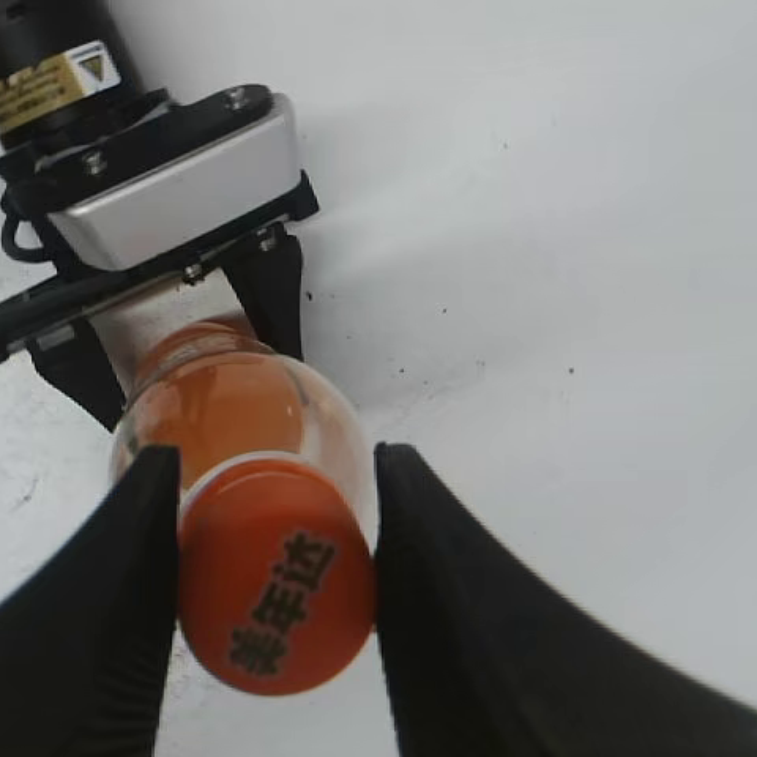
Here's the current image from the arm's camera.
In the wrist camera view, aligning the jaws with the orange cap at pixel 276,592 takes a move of 0.0 inches left and 0.1 inches down.
